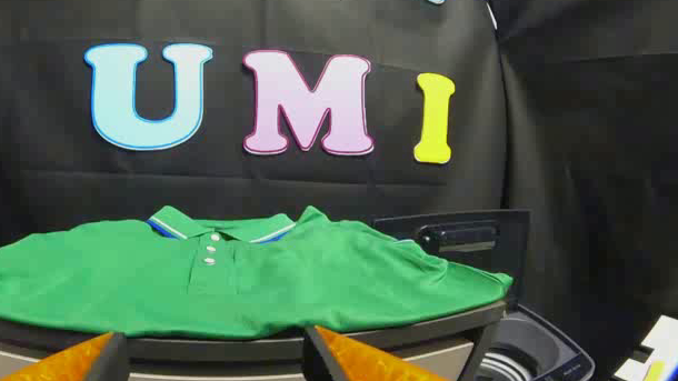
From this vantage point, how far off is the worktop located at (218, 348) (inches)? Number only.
6.9

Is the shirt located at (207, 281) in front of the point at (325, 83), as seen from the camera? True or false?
true

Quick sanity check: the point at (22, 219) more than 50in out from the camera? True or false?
false

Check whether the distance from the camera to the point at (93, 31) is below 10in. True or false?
false

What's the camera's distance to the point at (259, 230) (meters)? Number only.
0.376

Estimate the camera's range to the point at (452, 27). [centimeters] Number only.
114.3

